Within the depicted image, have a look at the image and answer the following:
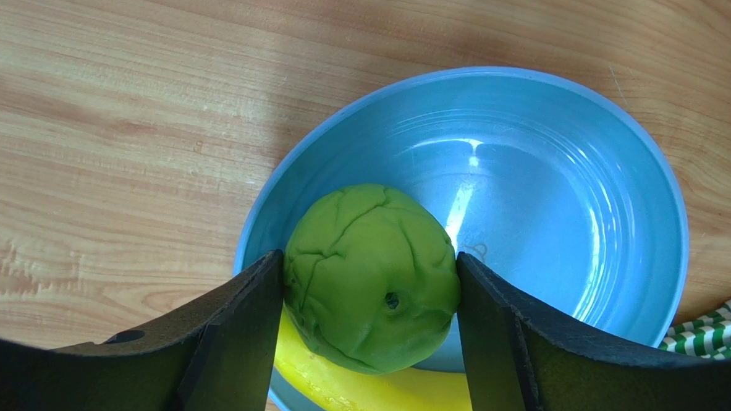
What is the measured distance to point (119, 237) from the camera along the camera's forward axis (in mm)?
185

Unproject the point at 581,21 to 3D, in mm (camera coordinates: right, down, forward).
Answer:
(89, -76, 163)

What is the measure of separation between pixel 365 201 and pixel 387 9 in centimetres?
8.0

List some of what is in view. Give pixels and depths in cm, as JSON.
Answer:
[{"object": "light green fruit", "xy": [371, 283], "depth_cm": 12.0}, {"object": "blue plate", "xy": [576, 173], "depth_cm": 17.6}]

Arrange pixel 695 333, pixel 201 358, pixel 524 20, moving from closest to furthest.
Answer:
pixel 201 358 → pixel 524 20 → pixel 695 333

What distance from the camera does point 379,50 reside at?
0.537 feet

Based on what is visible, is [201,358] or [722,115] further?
[722,115]

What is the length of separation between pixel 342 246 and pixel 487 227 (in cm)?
9.1

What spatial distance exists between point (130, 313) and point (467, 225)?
17.1cm

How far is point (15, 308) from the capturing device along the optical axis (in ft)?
0.640

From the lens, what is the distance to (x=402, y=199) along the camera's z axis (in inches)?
5.50

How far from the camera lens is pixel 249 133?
0.172 metres

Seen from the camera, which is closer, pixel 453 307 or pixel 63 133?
pixel 453 307

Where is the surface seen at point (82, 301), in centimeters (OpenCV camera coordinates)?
(-13.8, 4.7, 19.6)

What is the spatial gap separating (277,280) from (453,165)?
0.302 ft

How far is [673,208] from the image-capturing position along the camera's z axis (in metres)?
0.164

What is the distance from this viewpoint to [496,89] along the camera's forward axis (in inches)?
5.88

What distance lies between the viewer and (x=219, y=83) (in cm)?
16.5
